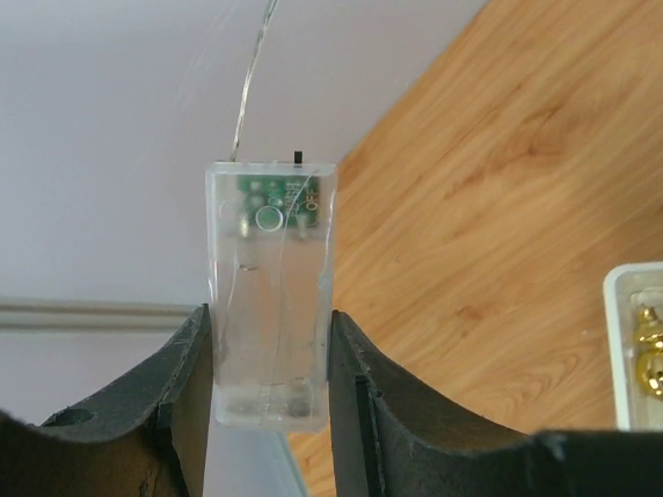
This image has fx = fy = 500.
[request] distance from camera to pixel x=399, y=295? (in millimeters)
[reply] About 544 mm.
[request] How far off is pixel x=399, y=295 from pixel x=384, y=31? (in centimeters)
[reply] Somewhere around 26.4 cm.
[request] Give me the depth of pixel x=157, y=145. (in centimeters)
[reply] Close to 47.1 cm.
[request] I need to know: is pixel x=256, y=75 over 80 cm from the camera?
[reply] Nope
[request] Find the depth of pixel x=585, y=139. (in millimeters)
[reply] It's about 448 mm away.
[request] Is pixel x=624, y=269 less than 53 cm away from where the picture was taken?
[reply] Yep
